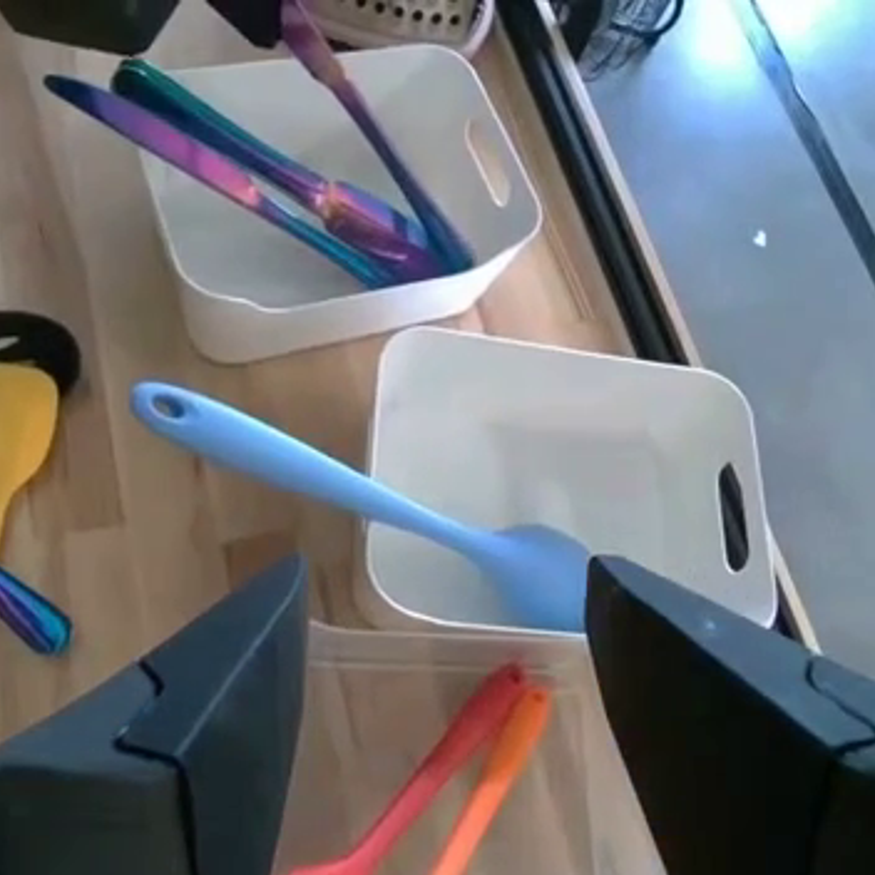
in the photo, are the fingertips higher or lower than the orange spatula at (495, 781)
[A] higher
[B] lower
A
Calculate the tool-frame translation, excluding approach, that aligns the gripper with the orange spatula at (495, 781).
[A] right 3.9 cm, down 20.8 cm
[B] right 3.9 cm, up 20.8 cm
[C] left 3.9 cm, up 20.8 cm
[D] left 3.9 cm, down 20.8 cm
A
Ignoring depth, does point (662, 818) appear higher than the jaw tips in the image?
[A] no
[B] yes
A
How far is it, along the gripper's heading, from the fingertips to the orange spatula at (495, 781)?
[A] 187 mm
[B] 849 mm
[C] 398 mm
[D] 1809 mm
A
